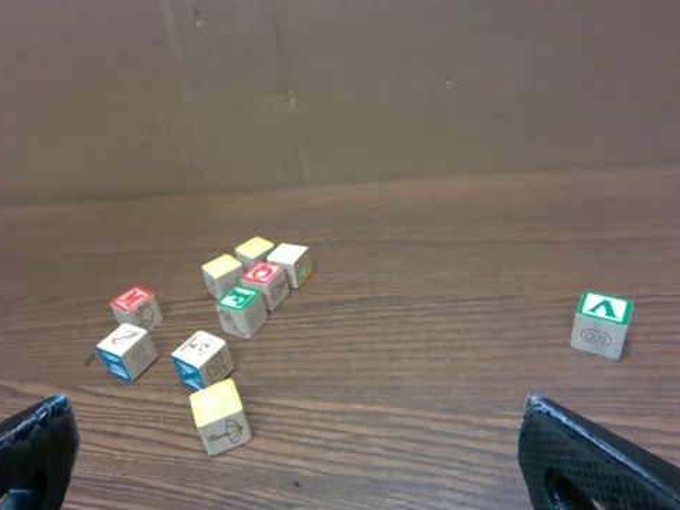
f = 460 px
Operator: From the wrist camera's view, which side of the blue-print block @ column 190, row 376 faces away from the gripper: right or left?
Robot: Left.
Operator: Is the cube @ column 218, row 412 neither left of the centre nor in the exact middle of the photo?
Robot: No.
